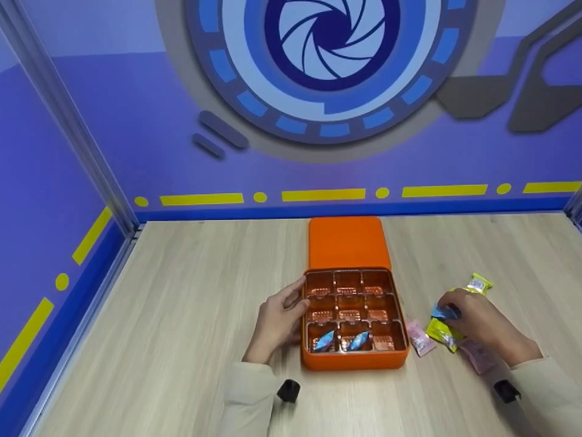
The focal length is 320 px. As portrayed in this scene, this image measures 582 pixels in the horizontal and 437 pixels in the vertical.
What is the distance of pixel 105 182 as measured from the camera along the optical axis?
79.8 centimetres

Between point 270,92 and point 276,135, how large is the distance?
3.90 inches

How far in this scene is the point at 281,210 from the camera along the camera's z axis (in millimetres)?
867

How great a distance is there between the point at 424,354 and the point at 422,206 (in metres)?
0.402

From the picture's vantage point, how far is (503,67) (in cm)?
60.9

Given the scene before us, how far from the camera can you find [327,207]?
858 millimetres

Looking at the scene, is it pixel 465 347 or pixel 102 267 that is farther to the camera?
pixel 102 267

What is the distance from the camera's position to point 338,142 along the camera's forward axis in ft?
2.415

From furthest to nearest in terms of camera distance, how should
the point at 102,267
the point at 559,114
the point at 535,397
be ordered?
1. the point at 102,267
2. the point at 559,114
3. the point at 535,397

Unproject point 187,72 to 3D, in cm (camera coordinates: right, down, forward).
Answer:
(-20.3, -28.9, 63.9)

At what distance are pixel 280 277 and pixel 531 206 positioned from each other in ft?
2.297

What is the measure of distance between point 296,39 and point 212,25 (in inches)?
5.96

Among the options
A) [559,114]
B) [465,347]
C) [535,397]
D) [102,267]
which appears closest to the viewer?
[535,397]

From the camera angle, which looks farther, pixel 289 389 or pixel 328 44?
pixel 328 44

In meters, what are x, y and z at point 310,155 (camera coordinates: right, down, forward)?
(0.048, -0.153, 0.768)

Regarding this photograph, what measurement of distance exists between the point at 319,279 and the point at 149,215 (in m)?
0.514

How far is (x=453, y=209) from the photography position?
0.844m

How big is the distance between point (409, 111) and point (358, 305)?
0.426 meters

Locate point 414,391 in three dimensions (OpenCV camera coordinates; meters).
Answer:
(0.209, 0.292, 0.536)

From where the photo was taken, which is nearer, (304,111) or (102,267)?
(304,111)

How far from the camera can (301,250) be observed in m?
0.783

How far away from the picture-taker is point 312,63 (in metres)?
0.619

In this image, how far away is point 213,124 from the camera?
71.7 centimetres
